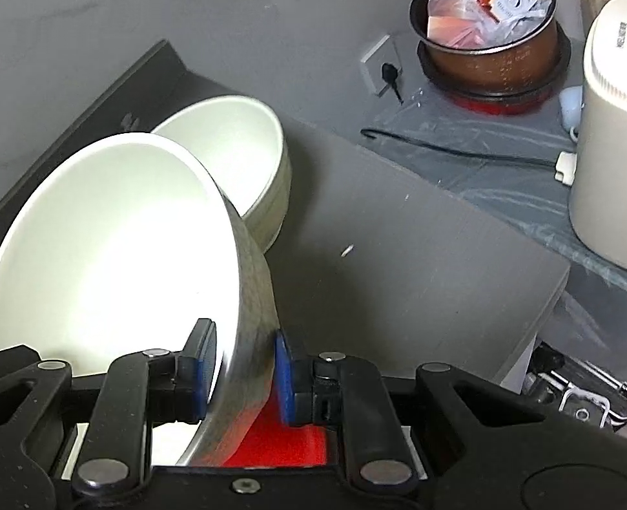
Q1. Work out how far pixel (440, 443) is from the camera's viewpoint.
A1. Somewhere near 3.0 in.

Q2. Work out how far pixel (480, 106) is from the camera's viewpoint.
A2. Somewhere near 25.3 in.

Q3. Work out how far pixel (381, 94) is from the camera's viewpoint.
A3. Somewhere near 33.2 in.

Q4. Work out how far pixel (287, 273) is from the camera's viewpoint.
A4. Somewhere near 13.7 in.

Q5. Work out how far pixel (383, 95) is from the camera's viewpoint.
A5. Somewhere near 33.4 in.

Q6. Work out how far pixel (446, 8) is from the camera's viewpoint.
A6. Somewhere near 24.1 in.

